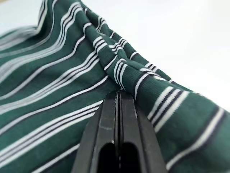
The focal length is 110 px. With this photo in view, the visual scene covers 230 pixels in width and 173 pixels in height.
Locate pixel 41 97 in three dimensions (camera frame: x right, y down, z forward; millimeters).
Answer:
(-70, 6, 102)

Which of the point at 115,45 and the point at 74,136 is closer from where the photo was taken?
the point at 74,136

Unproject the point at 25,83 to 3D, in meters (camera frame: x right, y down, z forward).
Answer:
(-0.092, -0.008, 0.110)

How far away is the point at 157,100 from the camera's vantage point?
70mm

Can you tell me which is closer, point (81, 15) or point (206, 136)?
point (206, 136)

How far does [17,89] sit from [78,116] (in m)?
0.072

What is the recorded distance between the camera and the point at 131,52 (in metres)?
0.117

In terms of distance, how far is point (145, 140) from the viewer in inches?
2.15

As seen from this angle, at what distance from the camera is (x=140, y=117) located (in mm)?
65

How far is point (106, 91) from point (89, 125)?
0.044 metres

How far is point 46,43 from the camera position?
139mm

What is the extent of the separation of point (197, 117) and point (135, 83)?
0.140 feet

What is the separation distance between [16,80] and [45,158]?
0.266 feet

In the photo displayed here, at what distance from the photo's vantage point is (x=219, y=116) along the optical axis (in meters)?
0.067

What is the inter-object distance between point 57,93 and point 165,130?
9.6 centimetres

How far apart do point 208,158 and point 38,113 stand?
12.9 cm

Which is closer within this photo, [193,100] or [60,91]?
[193,100]

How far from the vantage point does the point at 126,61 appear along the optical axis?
0.093 m

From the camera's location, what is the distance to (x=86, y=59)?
0.112 m

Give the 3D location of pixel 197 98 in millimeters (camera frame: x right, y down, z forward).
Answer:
(50, 4, 68)

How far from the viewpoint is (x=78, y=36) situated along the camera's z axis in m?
0.117
